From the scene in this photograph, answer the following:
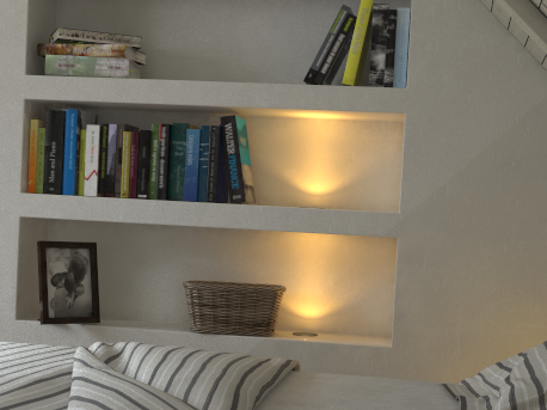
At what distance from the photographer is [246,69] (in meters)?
3.01

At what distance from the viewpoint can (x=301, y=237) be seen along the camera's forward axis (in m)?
2.97

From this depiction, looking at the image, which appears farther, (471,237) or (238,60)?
(238,60)

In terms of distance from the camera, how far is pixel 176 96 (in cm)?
283

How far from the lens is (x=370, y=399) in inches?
75.9

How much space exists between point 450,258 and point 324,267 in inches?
16.2

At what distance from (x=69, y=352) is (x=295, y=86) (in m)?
0.94

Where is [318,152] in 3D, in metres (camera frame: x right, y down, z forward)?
(0.13, -0.15, 2.97)

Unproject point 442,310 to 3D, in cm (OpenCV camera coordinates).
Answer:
(44, 27, 270)

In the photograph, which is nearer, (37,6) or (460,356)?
(460,356)

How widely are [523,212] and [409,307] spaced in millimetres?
381

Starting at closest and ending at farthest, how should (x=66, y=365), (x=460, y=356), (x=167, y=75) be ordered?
(x=66, y=365)
(x=460, y=356)
(x=167, y=75)

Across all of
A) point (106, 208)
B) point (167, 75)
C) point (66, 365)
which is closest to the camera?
point (66, 365)

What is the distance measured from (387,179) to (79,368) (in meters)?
1.32

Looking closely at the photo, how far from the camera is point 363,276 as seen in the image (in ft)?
9.64

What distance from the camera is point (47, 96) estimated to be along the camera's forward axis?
9.50 feet

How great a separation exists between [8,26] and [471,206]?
1340mm

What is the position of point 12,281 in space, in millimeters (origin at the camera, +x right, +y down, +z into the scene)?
(-719, 212, 2903)

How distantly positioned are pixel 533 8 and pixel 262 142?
3.30 ft

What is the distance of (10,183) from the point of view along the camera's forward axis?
291 centimetres

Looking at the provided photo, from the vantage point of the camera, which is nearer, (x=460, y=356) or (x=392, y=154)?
(x=460, y=356)

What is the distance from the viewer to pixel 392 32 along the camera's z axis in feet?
9.07

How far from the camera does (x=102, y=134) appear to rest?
9.54ft
